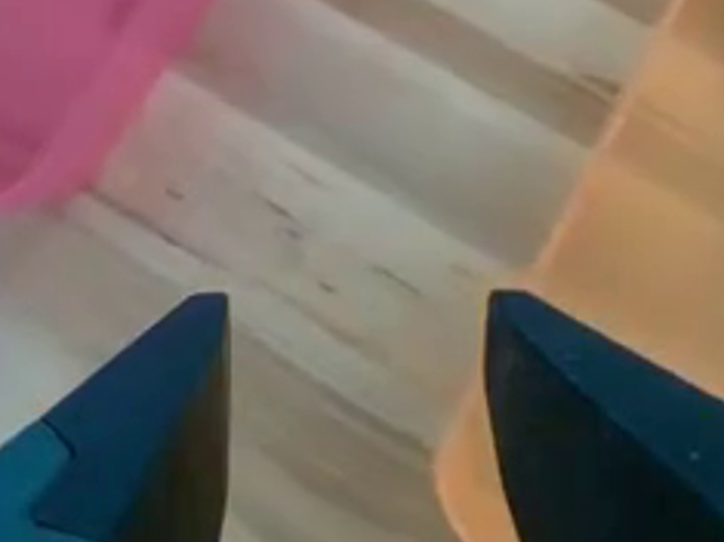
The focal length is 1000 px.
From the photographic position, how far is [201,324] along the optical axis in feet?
0.310

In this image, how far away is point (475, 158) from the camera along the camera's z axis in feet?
1.028

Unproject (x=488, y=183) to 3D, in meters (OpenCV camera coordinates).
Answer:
(0.038, -0.028, 0.313)

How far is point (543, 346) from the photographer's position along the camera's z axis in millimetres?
94

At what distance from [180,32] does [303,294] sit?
89mm

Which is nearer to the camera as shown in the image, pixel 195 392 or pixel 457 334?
pixel 195 392

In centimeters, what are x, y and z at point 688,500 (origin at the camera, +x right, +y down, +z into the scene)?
(2.1, 1.5, 7.0)

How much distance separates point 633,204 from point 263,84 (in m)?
0.120

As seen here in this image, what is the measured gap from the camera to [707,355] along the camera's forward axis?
310 mm

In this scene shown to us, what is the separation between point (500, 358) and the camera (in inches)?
4.10

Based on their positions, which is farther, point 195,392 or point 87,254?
point 87,254

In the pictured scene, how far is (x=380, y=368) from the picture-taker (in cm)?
30.8

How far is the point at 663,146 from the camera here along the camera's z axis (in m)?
0.313

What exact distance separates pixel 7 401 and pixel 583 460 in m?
0.255

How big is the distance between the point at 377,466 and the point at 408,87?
116 mm

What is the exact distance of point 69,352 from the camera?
0.306 meters

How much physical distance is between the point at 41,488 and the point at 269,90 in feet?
0.852

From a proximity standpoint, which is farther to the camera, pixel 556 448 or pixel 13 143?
pixel 13 143

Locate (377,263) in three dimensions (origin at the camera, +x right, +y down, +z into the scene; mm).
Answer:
(4, -3, 310)

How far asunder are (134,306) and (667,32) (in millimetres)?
187

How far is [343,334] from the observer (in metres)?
0.309
